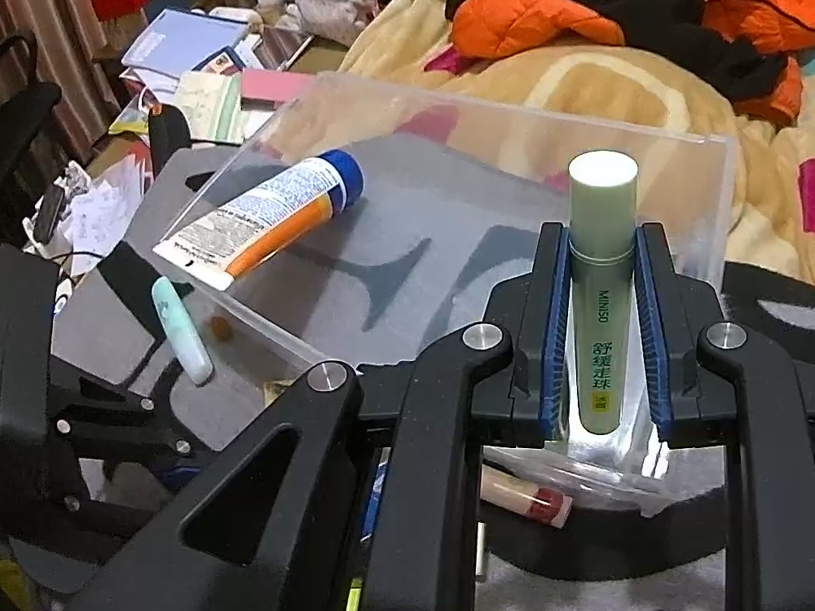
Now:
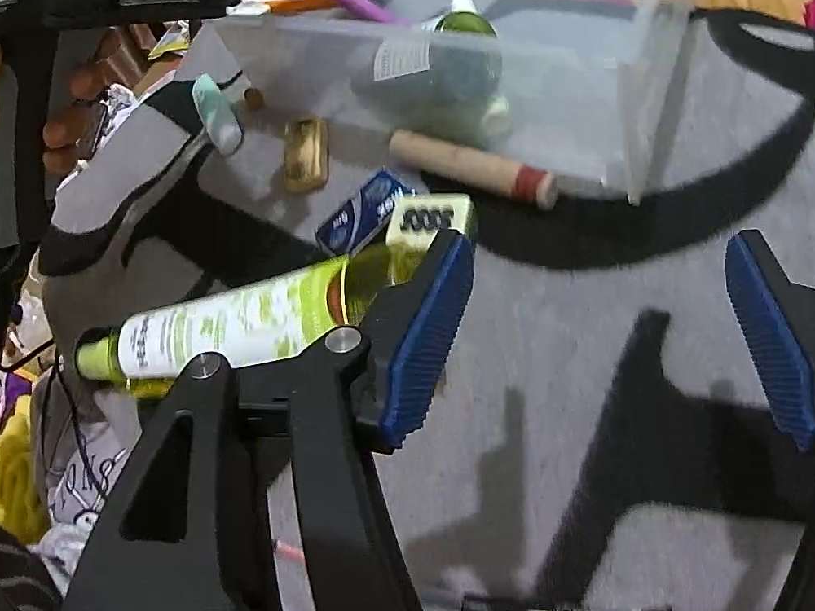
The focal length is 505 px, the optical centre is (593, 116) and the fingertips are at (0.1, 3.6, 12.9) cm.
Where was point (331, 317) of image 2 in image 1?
out of view
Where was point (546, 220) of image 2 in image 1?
[557, 532]
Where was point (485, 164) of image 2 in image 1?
[501, 489]
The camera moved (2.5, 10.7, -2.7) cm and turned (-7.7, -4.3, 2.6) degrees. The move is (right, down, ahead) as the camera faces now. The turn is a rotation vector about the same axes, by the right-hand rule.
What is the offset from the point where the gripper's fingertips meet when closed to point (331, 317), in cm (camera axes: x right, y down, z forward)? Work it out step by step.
Match in image 1: out of view, so can't triangulate
Depth by eye ~ 14.1 cm
Right of the camera ~ -8.7 cm
Down from the camera ~ 6.7 cm
From the fingertips = (right, down, depth) - fingertips = (-8.7, 6.7, 14.1) - (0.1, 3.6, 12.9) = (-8.8, 3.1, 1.2) cm
If I closed now, would that point be between the fingertips? no
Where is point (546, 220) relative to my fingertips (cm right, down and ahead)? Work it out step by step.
Match in image 1: (557, 532)
Lens distortion: too large to triangulate
Depth by eye ~ 20.4 cm
Right of the camera = (x - centre x) * depth / focal length = (546 - 593) * 20.4 / 505 = -1.9 cm
Down from the camera = (y - centre y) * depth / focal length = (220 - 116) * 20.4 / 505 = 4.2 cm
From the fingertips = (right, down, depth) - fingertips = (-1.9, 4.2, 20.4) - (0.1, 3.6, 12.9) = (-2.0, 0.6, 7.5) cm
If I closed now, would that point be between the fingertips? no
